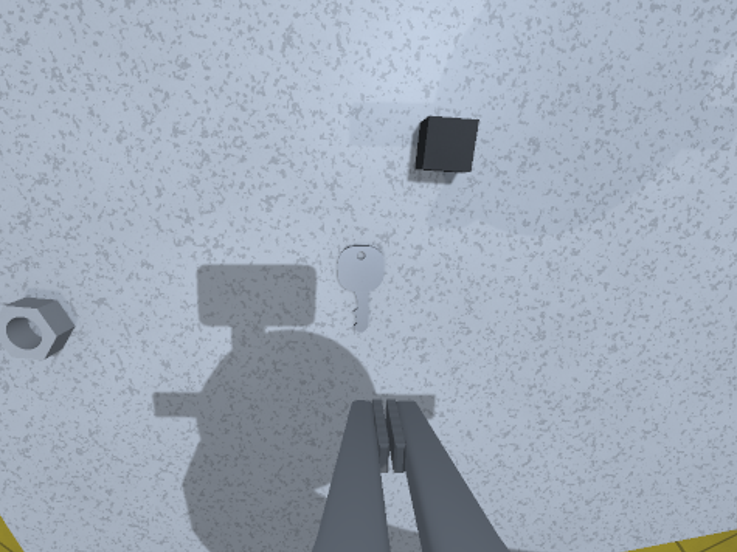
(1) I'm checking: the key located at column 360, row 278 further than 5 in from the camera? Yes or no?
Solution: yes
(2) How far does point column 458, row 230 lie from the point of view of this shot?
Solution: I'd say 7.4 in.
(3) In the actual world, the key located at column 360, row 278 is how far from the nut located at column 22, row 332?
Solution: Close to 6.5 in.
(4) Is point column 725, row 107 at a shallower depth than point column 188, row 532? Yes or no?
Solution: yes
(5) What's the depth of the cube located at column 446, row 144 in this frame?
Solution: Its depth is about 6.3 in.
